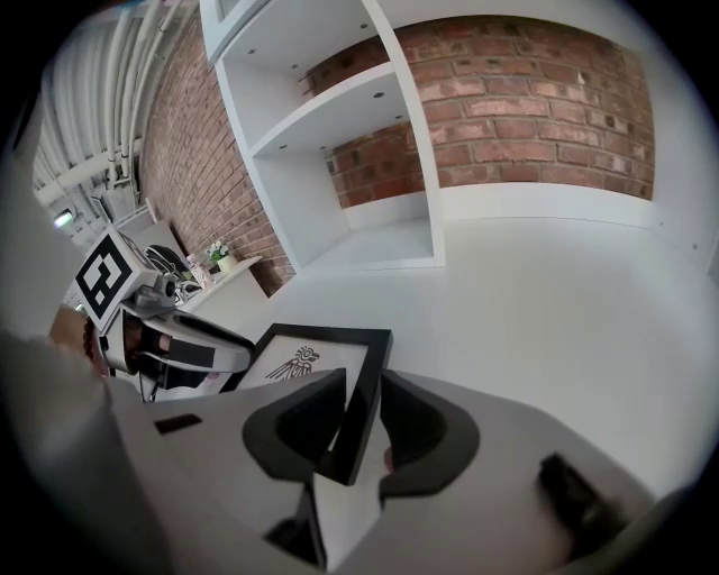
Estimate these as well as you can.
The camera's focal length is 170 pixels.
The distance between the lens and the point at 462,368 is 11.0 cm.
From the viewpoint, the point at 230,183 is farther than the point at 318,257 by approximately 27.6 cm.
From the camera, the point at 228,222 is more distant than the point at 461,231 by 51.9 cm.
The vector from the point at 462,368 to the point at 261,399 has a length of 13.0 cm.
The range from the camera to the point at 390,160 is 40.5 cm.
